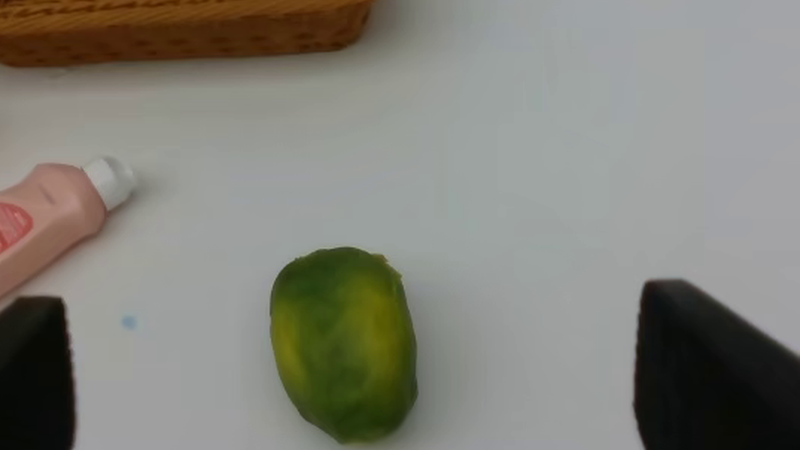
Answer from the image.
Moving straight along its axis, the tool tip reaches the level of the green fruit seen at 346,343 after 194 mm.
